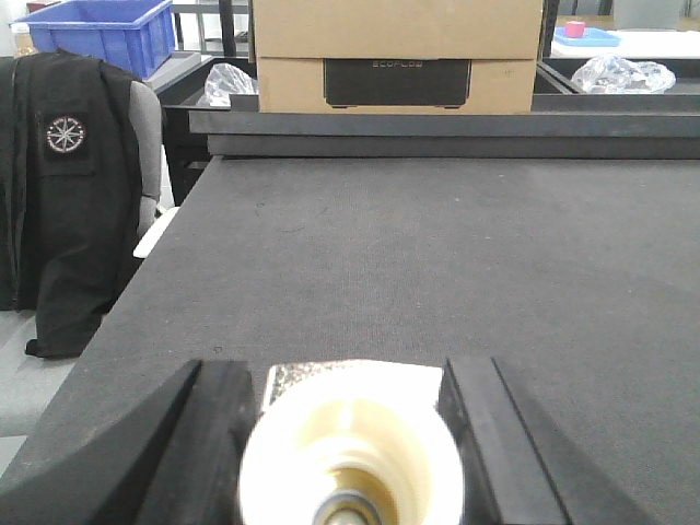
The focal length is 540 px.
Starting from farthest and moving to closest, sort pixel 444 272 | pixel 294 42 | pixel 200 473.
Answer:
1. pixel 294 42
2. pixel 444 272
3. pixel 200 473

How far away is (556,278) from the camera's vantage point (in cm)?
60.5

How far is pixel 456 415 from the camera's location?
93 millimetres

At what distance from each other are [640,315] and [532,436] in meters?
0.541

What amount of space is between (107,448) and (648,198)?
857mm

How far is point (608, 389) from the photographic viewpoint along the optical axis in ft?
1.506

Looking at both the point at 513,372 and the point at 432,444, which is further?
the point at 513,372

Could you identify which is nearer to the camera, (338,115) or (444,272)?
(444,272)

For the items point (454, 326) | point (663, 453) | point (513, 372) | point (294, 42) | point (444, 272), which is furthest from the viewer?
point (294, 42)

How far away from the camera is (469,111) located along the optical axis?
0.901 m

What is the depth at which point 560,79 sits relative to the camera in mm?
1476

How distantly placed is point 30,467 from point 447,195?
0.605 meters

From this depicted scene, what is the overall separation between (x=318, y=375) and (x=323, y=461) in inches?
0.57

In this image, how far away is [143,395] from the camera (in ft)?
1.500

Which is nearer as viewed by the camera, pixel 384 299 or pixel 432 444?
pixel 432 444

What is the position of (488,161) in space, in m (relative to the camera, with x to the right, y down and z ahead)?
(0.253, -0.128, 0.906)

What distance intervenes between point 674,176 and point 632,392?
0.529m

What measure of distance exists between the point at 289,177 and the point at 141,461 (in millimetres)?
798

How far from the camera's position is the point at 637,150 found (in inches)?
35.54

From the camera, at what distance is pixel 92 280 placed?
987 millimetres

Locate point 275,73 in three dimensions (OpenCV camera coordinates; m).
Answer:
(-0.100, -0.265, 0.875)

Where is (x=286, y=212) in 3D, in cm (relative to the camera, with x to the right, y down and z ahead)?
(-7.1, -3.5, 75.4)

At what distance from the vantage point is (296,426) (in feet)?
0.310
